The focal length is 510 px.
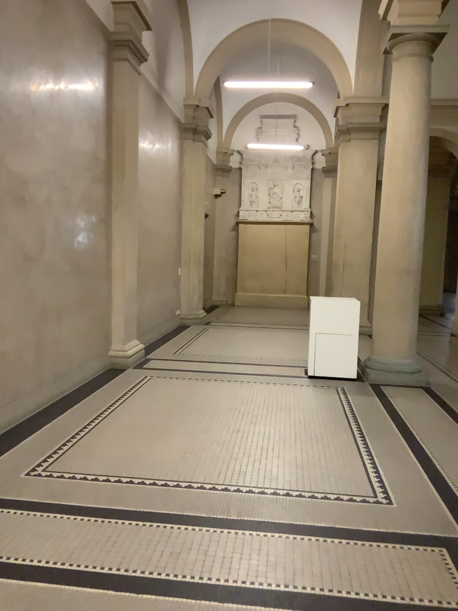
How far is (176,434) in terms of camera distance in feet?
13.7

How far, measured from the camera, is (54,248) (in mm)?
4867

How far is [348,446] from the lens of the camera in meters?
4.02

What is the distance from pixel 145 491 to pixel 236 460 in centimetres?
77

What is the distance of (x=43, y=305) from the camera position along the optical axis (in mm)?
4746

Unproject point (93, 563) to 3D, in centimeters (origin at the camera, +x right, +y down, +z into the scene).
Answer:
(-66, 125, 244)

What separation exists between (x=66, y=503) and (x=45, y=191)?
2.86 metres

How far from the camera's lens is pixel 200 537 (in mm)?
2686

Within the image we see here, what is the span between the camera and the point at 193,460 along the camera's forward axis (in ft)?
12.0

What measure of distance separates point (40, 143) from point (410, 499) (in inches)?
161

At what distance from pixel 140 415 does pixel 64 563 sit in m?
2.21

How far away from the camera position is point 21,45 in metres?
4.12

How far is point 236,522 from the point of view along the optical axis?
9.32ft

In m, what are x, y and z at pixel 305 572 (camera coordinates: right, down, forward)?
(0.36, 1.28, 2.40)

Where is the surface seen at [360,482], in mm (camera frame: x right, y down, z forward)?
(876, 1200, 3402)

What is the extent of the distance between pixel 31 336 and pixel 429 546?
3584mm

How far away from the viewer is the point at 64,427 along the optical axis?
429 centimetres
